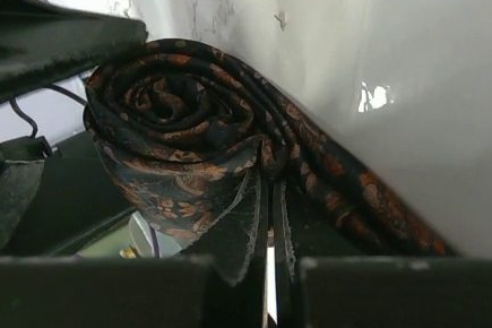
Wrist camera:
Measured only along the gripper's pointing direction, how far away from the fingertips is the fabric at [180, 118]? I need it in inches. 0.4
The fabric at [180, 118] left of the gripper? Yes
